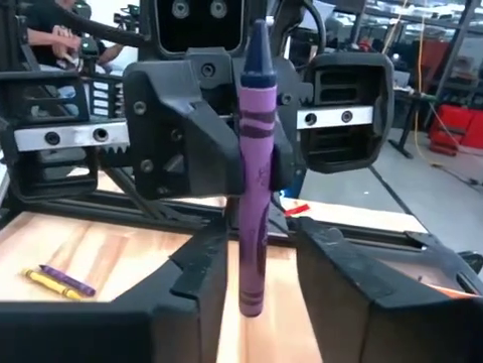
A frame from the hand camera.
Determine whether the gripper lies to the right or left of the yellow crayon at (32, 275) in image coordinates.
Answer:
Right
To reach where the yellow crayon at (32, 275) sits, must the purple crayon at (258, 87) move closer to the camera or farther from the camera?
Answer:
Farther
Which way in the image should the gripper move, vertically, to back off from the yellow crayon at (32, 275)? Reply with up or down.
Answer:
Up
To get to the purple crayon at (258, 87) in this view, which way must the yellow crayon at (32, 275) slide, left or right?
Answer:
Right
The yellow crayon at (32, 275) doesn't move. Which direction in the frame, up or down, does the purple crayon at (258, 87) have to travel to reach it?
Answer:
Down
